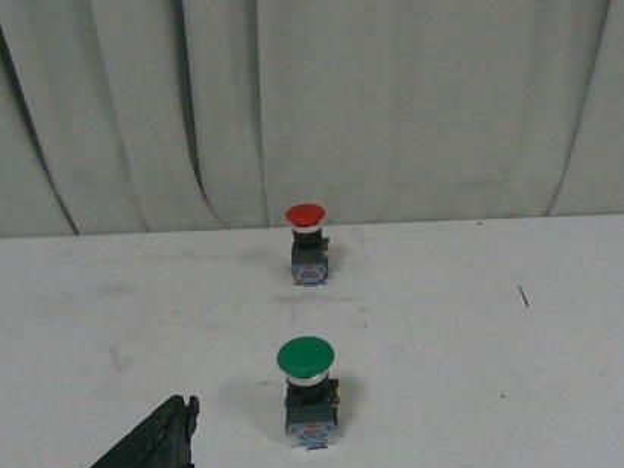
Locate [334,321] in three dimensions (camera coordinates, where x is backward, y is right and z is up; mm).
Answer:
(-554, 22, -80)

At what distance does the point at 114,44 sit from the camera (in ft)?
1.947

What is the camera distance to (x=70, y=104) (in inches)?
25.23

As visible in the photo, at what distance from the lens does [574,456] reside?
1.296 ft

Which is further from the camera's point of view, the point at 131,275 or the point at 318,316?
the point at 131,275

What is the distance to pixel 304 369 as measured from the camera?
0.385 metres

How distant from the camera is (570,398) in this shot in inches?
17.49

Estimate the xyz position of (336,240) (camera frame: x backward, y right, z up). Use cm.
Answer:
(-68.4, 2.8, -0.8)

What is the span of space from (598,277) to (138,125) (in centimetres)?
49.2

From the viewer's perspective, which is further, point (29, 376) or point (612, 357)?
point (29, 376)

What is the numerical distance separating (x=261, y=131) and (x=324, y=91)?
3.06 inches

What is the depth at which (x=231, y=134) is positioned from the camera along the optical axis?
646mm

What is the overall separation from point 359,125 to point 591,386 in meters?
0.341

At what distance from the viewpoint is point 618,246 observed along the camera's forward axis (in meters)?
0.632

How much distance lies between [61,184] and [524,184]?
0.518m

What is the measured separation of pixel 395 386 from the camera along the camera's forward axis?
47.2cm

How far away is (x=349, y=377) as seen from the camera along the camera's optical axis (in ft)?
1.593

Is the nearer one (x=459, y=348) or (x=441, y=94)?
(x=459, y=348)

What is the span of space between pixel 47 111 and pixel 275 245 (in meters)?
0.269

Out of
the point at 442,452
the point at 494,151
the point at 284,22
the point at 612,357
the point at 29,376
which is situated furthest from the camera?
the point at 494,151

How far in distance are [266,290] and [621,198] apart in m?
0.426

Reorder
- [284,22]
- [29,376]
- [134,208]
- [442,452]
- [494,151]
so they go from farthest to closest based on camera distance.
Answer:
1. [134,208]
2. [494,151]
3. [284,22]
4. [29,376]
5. [442,452]

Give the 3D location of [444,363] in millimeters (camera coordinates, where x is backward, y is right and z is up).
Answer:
(-491, 110, -108)
